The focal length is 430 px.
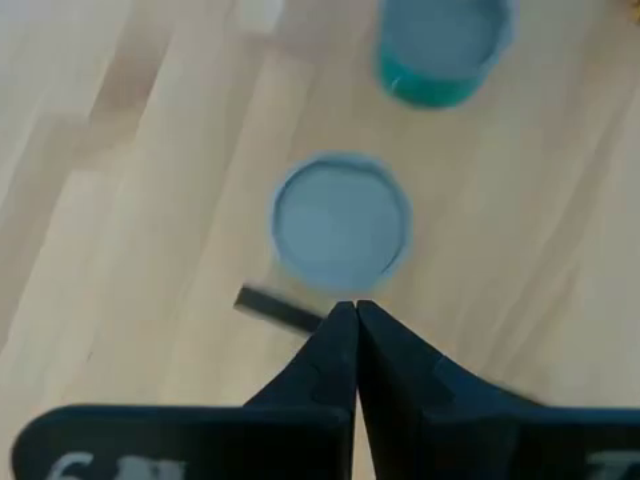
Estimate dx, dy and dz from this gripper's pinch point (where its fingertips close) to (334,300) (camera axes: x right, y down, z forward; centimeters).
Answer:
(-0.1, 0.8, 9.1)

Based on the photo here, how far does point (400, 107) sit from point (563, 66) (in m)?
0.10

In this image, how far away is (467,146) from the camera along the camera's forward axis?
9.39 inches

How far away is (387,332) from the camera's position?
8.5 centimetres

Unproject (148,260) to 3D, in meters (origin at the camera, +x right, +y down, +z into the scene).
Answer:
(-0.149, 0.018, 0.370)

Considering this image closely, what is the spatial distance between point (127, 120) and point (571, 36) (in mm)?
354

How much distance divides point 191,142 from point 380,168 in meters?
0.24

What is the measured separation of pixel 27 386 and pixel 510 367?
1.204ft

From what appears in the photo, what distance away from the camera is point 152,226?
376 millimetres

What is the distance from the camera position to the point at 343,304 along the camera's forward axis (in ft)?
0.34

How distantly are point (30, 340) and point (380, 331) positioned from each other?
378 mm

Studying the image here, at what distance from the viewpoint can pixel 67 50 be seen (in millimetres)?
409

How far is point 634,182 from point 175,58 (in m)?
0.38

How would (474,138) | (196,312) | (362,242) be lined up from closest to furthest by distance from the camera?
(362,242) → (474,138) → (196,312)

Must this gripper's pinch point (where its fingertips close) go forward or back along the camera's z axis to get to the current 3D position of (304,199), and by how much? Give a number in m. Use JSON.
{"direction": "forward", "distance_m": 0.090}

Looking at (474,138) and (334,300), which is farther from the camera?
(474,138)

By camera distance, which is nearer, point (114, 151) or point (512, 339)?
point (512, 339)

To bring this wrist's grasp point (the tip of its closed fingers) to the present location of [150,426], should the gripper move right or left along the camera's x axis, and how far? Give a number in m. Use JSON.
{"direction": "left", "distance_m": 0.021}

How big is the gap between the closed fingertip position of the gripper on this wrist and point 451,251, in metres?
0.13

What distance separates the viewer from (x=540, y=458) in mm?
36

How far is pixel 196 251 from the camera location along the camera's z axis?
37.2cm

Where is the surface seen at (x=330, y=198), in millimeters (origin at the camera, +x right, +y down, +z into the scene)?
(5, -19, 201)

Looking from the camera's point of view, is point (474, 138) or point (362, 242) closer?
point (362, 242)

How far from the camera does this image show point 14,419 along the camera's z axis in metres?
0.34

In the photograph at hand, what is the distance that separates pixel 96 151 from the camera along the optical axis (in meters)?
0.39

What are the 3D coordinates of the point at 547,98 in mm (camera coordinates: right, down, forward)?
(127, -80, 244)

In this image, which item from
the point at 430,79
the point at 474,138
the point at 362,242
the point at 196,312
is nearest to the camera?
the point at 362,242
